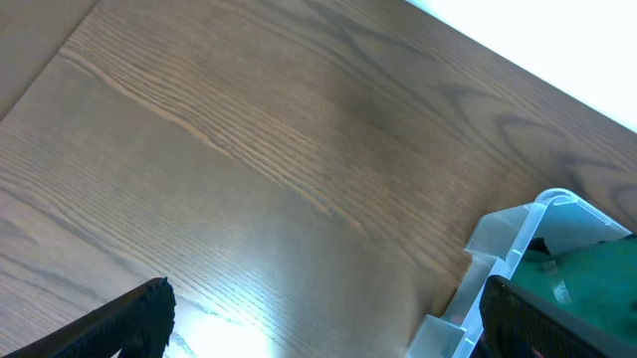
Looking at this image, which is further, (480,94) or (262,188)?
(480,94)

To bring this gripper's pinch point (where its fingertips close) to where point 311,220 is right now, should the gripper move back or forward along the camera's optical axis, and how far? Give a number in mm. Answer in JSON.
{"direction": "forward", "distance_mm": 355}

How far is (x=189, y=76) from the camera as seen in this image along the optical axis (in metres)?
0.463

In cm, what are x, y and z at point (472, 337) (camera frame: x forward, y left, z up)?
(32.2, -15.4, -15.9)

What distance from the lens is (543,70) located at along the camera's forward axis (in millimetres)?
492

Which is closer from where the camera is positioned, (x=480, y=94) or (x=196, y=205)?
(x=196, y=205)

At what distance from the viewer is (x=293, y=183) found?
0.455 m

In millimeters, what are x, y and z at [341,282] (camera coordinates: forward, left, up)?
(442, -31, -142)

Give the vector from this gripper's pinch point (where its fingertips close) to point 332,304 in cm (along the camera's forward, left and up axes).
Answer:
(34.2, -2.0, -13.7)

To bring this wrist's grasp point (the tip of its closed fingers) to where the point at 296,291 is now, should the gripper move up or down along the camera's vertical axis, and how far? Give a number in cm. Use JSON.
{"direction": "down", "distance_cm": 11.8}

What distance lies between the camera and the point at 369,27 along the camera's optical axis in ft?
1.635

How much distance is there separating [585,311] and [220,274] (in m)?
0.415

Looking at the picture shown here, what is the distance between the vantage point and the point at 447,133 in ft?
1.593

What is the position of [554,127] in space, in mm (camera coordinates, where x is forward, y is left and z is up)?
(502, -370, 81)

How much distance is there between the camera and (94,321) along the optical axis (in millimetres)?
69

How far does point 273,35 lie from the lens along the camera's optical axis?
483 mm

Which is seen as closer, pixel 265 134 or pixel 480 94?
pixel 265 134

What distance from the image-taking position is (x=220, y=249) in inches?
17.11

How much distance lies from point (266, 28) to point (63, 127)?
1.039 ft

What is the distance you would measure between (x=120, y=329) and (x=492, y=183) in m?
0.509

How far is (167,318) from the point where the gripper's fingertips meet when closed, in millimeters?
45

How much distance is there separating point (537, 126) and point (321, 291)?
416 mm

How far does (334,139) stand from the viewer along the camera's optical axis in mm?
469

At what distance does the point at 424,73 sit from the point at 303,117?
0.661 ft

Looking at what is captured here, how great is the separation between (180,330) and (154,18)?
17.39 inches
